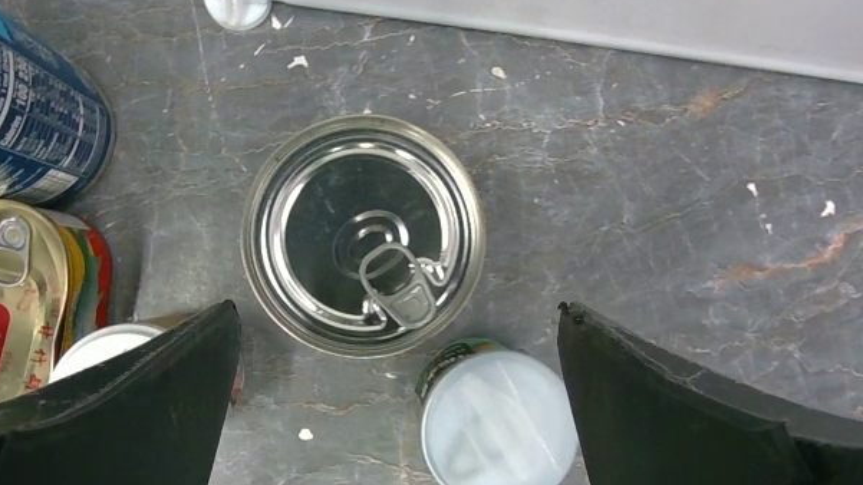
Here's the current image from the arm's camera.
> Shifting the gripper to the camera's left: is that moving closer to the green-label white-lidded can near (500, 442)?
No.
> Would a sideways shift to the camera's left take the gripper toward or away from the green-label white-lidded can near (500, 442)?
Away from.
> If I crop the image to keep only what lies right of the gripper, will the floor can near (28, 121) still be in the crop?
No.
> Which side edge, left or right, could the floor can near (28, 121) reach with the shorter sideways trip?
Left.
